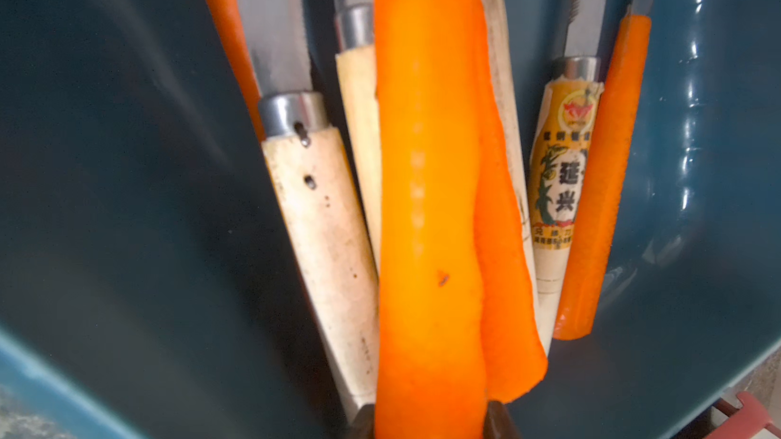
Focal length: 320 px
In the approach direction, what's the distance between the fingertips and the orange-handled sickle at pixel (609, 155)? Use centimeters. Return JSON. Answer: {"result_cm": 8.2}
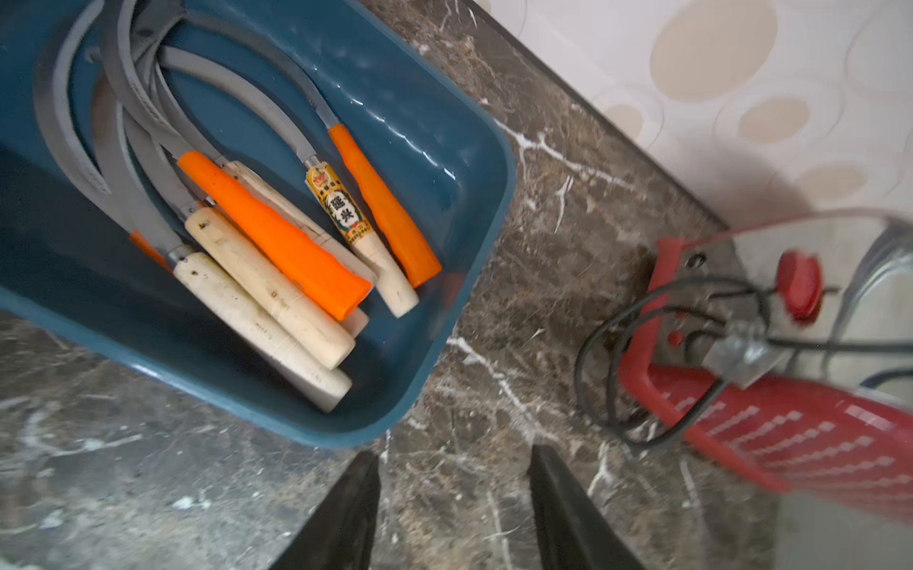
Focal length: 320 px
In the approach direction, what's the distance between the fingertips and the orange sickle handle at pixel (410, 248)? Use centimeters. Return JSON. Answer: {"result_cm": 18.4}
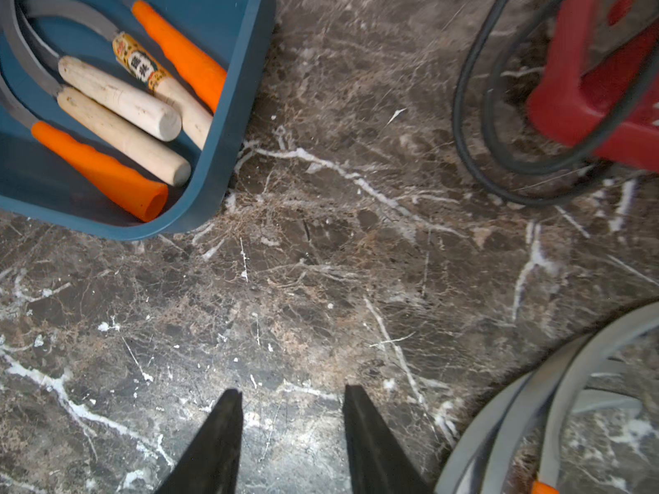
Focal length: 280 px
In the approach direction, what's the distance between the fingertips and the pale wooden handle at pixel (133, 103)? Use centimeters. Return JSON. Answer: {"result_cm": 16.5}
